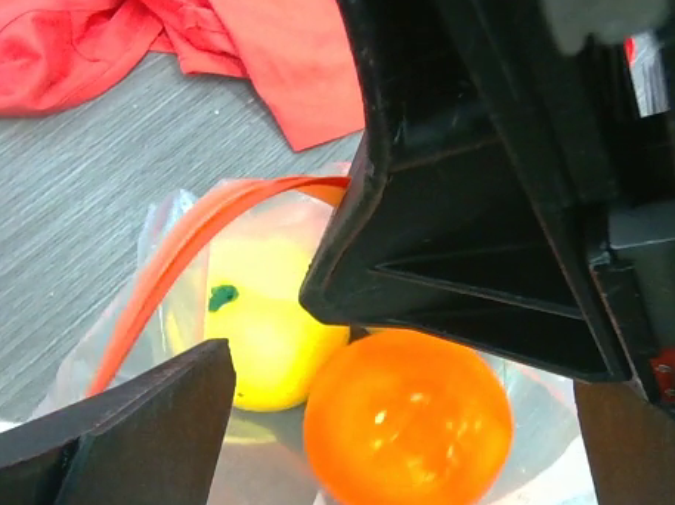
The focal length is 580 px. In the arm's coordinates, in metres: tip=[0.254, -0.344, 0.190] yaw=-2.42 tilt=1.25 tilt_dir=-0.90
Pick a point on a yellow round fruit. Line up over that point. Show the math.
Yellow round fruit: pixel (281, 346)
Going straight down, the gripper lands at: (402, 354)
Gap right in the picture ≈ -0.036 m
Gap up in the picture ≈ 0.026 m
Picture right, in the arm's axes = (cos(yaw), sin(yaw)) = (cos(-2.42), sin(-2.42)) = (-0.751, -0.661)
Picture up, in the arm's axes = (-sin(yaw), cos(yaw)) = (0.661, -0.751)
Move = gap right × picture right + gap up × picture up = -0.036 × (-0.751, -0.661) + 0.026 × (0.661, -0.751) = (0.044, 0.004) m
New position = tip + move = (0.254, -0.344) + (0.044, 0.004) = (0.298, -0.340) m
Distance to move = √(0.044² + 0.004²) = 0.044 m
Already lined up (within 0.02 m)? 0.044 ≥ 0.02, so no
